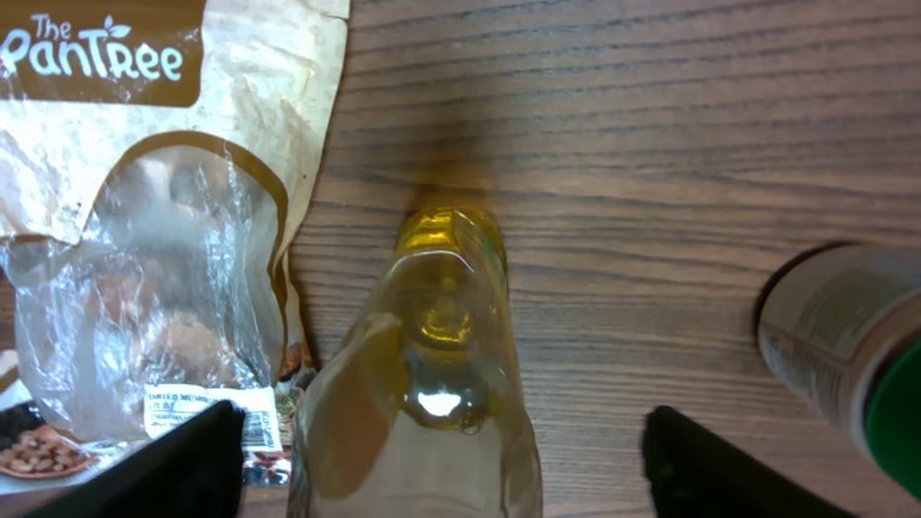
[request] How far do I shift left or right to line up with the green-lidded jar seen at <849, 359>, in centimetres?
[reply] right: 12.4cm
[request] what's the forward distance to the green-lidded jar seen at <849, 359> from the fingertips along the tool axis
In centimetres, please.
[reply] 4.8cm
